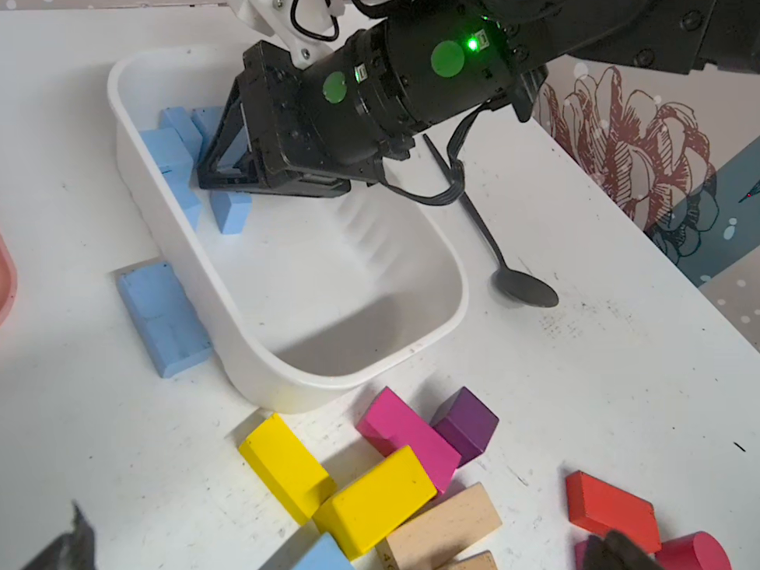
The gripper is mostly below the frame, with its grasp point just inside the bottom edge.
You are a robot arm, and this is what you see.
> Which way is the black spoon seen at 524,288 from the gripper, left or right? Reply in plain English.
It's right for the black spoon seen at 524,288.
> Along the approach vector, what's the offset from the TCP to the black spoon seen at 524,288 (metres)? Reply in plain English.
0.317 metres more.
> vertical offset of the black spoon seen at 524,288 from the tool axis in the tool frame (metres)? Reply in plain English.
You'd move 0.131 metres down.
